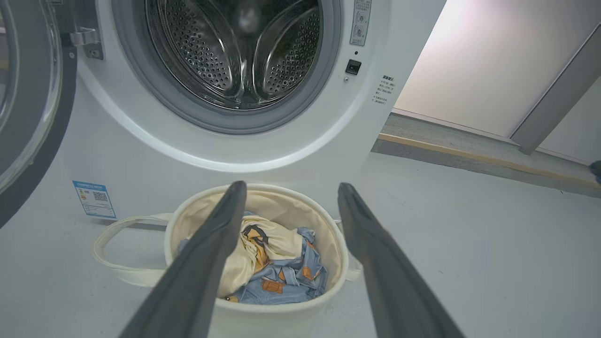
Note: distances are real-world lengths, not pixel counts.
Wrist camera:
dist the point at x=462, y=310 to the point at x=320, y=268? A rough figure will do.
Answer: 51 cm.
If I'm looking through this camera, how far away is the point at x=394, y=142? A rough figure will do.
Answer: 125 cm.
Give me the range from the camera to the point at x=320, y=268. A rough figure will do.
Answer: 42 cm.
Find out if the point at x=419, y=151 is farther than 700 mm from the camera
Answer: Yes.
